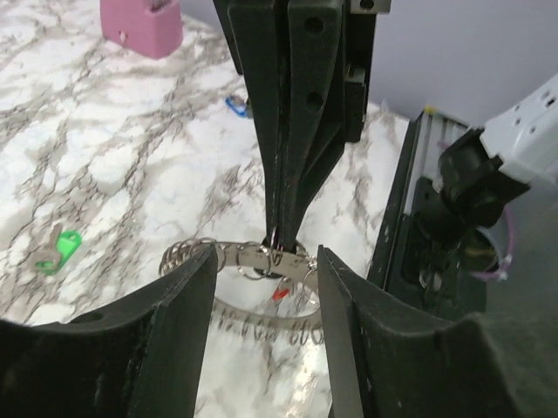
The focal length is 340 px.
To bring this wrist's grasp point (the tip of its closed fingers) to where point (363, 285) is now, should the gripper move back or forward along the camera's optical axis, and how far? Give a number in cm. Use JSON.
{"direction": "back", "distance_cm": 4.9}

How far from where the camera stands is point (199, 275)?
117 millimetres

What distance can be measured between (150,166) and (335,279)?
36.9cm

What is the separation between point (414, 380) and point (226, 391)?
28.7cm

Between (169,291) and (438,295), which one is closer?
(169,291)

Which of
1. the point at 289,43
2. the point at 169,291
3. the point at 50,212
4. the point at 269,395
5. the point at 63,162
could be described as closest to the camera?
the point at 169,291

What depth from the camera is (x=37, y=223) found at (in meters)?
0.342

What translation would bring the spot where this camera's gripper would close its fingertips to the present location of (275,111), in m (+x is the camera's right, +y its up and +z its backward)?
(0.004, 0.068, -0.017)

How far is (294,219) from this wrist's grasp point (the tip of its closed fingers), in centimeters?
4.2

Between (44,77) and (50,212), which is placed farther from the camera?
(44,77)

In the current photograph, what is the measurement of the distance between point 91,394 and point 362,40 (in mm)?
182

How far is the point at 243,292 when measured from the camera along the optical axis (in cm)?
35.6

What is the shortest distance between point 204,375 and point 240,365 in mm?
33

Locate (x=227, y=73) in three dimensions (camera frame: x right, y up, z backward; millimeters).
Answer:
(-92, 238, -579)

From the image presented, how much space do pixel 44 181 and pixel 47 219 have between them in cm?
5.2

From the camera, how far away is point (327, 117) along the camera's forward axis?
0.632ft

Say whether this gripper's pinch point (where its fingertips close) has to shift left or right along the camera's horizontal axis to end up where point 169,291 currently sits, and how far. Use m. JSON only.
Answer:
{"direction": "left", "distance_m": 0.025}

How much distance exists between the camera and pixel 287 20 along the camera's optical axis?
0.149m

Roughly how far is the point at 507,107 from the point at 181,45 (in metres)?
0.592

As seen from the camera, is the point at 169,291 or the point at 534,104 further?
the point at 534,104

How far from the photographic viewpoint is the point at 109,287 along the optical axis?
1.061 ft

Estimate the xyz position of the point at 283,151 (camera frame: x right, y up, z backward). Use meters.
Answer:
(0.001, 0.031, -0.176)

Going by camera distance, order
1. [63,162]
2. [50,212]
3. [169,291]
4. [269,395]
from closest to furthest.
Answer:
[169,291] < [269,395] < [50,212] < [63,162]

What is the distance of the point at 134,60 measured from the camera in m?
0.536

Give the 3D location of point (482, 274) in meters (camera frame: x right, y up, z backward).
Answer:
(0.267, -0.082, -0.450)

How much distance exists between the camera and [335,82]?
171mm

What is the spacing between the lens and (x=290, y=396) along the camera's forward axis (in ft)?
1.012
